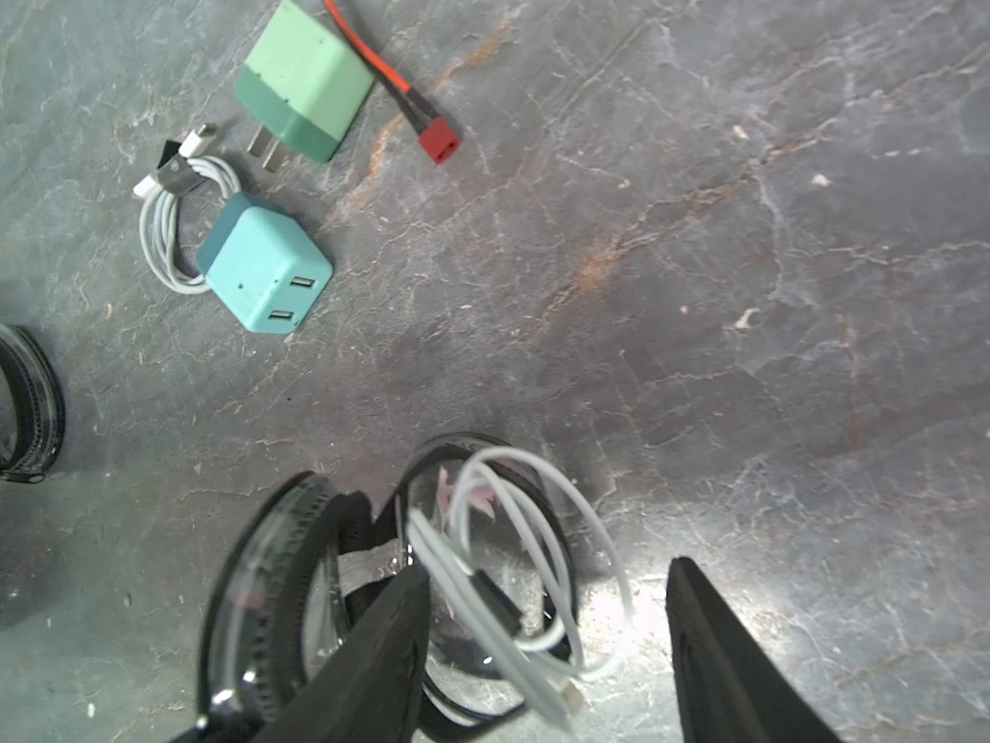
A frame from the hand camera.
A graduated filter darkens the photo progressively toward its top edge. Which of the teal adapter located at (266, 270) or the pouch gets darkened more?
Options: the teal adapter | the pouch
the teal adapter

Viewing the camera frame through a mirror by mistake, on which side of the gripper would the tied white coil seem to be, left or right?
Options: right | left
right

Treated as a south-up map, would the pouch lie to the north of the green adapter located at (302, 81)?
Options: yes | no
yes

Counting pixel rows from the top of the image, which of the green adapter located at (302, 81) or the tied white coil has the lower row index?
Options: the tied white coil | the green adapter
the green adapter

